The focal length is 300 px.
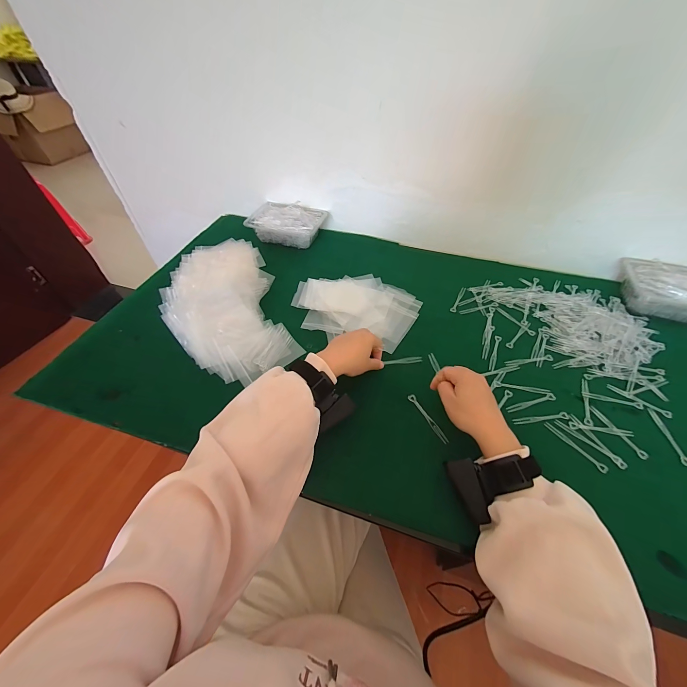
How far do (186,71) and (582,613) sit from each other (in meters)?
1.133

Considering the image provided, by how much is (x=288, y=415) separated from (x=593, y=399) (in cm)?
47.4

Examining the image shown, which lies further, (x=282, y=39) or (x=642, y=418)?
(x=282, y=39)

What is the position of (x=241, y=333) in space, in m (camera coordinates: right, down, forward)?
(-0.176, -0.018, 0.513)

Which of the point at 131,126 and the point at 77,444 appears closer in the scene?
the point at 131,126

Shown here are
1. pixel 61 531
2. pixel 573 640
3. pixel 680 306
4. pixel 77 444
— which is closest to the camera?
pixel 573 640

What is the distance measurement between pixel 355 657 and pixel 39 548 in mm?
1262

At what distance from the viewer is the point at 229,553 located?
0.297 m

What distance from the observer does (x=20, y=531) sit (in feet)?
3.331

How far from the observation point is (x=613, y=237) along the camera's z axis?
743 mm

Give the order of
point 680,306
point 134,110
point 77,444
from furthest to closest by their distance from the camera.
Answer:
point 77,444
point 134,110
point 680,306

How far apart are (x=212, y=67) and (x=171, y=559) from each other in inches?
37.28

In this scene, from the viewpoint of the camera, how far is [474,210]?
29.12 inches

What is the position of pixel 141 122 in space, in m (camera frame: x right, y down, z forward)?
(-0.519, -0.568, 0.765)

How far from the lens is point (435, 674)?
76.4 cm

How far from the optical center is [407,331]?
557 millimetres

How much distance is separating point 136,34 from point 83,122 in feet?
0.888

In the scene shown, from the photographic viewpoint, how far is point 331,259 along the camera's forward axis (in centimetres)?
68.8

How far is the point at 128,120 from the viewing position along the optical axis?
29.42 inches

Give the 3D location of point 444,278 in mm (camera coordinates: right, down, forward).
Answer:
(223, -144, 657)

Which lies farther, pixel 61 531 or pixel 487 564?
pixel 61 531

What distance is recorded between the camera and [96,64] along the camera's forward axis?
25.77 inches

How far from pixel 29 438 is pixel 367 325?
1.470m
